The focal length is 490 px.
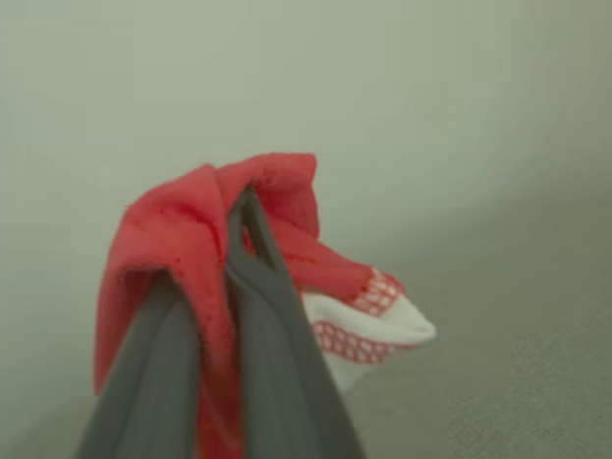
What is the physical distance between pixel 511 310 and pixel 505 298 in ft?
0.056

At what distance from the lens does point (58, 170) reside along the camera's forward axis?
53.4 cm

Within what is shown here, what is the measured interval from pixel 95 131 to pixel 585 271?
0.559 meters

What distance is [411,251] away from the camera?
93.3 cm

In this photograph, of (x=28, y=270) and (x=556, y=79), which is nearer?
(x=28, y=270)

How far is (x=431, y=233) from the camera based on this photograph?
94.2 cm

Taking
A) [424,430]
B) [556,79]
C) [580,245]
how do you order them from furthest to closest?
[556,79]
[580,245]
[424,430]

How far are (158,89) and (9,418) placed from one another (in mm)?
510

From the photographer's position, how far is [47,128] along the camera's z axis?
0.506 meters

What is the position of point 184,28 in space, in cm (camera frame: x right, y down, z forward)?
(-13.9, -23.4, 54.2)

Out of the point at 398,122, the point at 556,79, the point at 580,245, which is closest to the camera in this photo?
the point at 580,245

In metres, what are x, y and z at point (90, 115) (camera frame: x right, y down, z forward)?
(-0.247, -0.131, 0.527)

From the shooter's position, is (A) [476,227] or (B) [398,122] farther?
(A) [476,227]

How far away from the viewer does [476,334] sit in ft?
1.650

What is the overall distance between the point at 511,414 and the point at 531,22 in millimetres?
662

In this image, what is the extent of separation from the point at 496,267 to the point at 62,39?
1.764 ft

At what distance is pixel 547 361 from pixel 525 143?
0.595m

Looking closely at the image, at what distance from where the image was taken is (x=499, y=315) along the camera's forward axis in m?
0.527

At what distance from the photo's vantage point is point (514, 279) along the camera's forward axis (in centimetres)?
57.9

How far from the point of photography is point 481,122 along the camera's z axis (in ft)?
2.906

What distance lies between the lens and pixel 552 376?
1.508 ft

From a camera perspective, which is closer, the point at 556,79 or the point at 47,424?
the point at 47,424

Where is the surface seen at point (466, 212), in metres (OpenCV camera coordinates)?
(0.281, -0.033, 0.969)
